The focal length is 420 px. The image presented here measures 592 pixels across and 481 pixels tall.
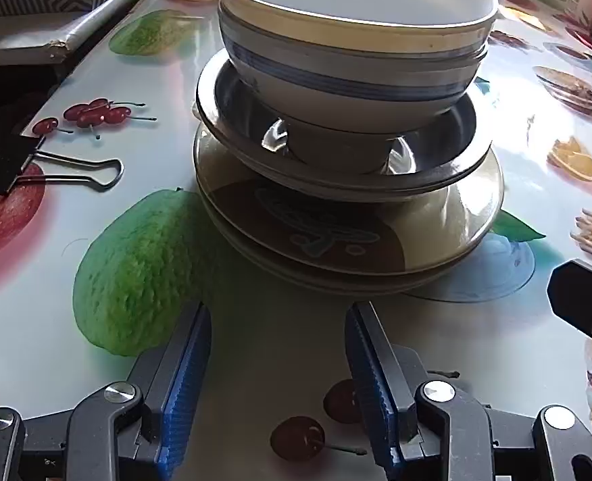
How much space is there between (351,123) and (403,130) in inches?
0.85

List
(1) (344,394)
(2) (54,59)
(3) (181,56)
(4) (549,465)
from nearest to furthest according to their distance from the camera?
(4) (549,465) < (1) (344,394) < (3) (181,56) < (2) (54,59)

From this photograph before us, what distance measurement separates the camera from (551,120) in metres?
0.282

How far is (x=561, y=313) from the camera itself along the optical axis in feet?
0.366

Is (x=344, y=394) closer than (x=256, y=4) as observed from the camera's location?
No

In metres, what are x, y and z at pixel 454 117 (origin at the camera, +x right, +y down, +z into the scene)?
(0.073, -0.055, 0.173)

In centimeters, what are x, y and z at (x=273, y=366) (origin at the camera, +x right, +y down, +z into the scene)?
(-0.8, 4.9, 15.5)

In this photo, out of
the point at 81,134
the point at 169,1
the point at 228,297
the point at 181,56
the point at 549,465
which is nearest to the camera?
the point at 549,465

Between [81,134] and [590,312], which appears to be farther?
[81,134]

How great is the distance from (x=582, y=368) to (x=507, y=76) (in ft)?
0.882

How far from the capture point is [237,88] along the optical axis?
0.589 feet

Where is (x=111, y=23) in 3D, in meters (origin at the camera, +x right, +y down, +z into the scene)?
(-0.205, -0.240, 0.385)

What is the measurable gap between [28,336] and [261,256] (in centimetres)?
10.8

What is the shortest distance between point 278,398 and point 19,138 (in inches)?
8.82

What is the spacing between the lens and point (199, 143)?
0.182 metres

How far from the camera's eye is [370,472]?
13.2 centimetres

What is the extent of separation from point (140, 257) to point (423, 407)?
0.471 feet

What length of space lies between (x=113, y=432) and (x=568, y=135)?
1.137ft

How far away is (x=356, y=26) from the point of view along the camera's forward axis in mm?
105

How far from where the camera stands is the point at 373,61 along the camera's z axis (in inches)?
4.46

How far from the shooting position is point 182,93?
25.7cm

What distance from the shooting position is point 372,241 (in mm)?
156

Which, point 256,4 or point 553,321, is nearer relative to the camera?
point 256,4
